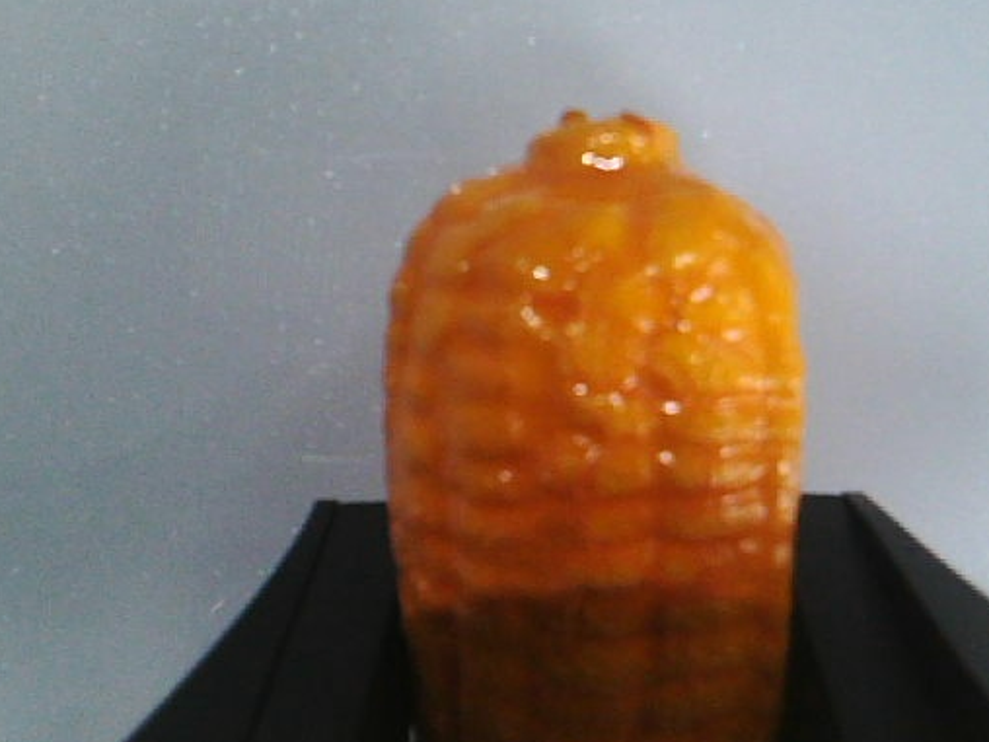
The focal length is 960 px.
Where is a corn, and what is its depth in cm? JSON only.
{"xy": [596, 353], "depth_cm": 8.0}
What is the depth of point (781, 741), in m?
0.093
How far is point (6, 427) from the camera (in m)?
0.122
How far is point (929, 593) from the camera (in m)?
0.088
